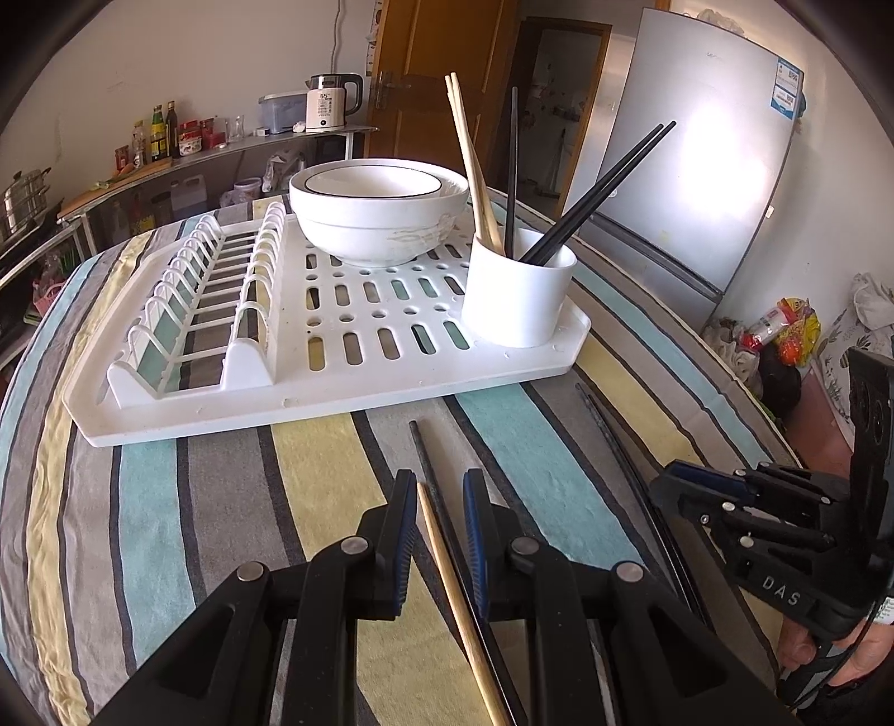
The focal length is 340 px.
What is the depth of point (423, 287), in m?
0.268
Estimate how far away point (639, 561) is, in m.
0.142
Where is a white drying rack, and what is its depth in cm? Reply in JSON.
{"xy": [293, 334], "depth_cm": 20.7}
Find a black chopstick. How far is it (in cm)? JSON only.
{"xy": [547, 246], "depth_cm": 21.3}
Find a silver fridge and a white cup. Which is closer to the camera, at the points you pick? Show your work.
Silver fridge: pixel (681, 223), depth ≈ 66.9 cm
White cup: pixel (513, 301), depth ≈ 19.8 cm
Depths: 19.8 < 66.9
Closer to the camera: white cup
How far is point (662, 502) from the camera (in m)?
0.150
